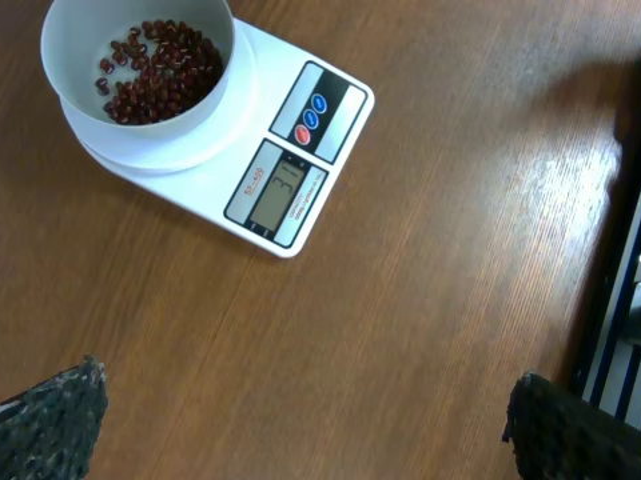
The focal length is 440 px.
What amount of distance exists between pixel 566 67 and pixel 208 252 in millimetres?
343

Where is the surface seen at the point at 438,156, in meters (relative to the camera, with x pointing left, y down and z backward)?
(-0.097, -0.068, -0.356)

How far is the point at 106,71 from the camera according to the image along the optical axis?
306 millimetres

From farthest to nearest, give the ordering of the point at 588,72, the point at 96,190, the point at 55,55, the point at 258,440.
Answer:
1. the point at 588,72
2. the point at 96,190
3. the point at 258,440
4. the point at 55,55

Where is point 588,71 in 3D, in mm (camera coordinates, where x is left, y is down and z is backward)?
(-233, -147, -378)

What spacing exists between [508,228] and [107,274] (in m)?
0.315

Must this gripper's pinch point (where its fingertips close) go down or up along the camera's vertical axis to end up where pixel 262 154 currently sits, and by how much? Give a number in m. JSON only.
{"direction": "up", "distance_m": 0.099}

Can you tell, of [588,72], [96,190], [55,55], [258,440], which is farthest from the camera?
[588,72]

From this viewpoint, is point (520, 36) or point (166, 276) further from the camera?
point (520, 36)

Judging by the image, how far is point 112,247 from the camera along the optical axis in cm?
33.0

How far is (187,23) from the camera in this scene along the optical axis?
12.43 inches

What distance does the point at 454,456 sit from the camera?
315 mm

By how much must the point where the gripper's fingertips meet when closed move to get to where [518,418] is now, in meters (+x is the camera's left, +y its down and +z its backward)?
(-0.047, 0.006, -0.002)

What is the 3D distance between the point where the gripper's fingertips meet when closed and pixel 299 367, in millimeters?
234

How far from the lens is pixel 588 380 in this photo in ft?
1.030

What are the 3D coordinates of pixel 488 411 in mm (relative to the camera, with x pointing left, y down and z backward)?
(-125, 128, -322)

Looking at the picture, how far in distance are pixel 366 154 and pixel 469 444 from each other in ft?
0.770

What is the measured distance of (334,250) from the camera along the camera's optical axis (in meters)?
0.338

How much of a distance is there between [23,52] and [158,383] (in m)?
0.295

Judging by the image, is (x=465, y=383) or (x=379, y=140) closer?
(x=465, y=383)

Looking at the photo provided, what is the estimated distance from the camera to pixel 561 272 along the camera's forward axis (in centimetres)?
34.4

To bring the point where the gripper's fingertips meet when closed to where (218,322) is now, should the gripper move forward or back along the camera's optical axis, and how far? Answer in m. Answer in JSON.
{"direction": "forward", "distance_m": 0.228}

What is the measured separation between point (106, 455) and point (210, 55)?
0.296 meters

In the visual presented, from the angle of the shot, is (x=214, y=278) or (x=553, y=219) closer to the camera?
(x=214, y=278)

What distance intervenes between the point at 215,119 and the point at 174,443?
234 mm

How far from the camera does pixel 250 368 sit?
0.319m

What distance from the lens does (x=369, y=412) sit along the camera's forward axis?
1.042ft
